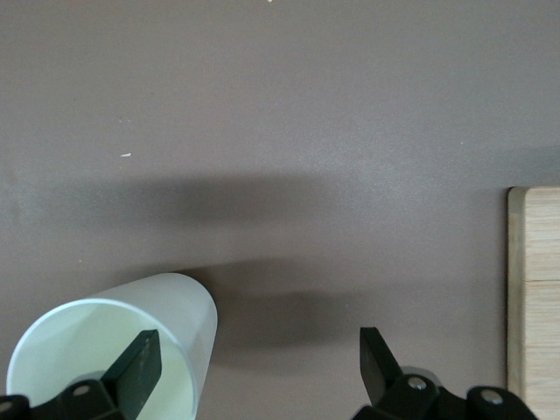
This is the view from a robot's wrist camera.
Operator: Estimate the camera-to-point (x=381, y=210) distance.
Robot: 20.1 centimetres
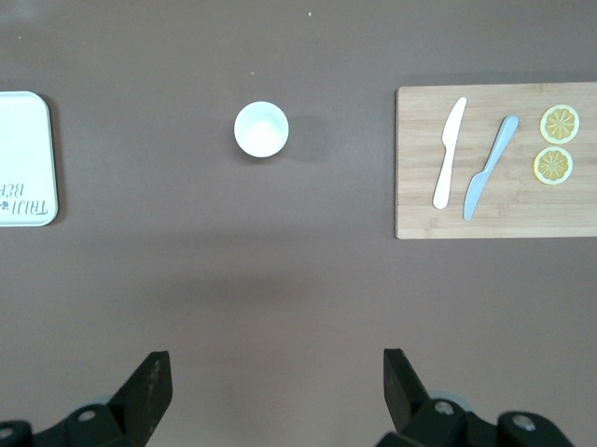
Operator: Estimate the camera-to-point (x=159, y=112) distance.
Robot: 58.6 centimetres
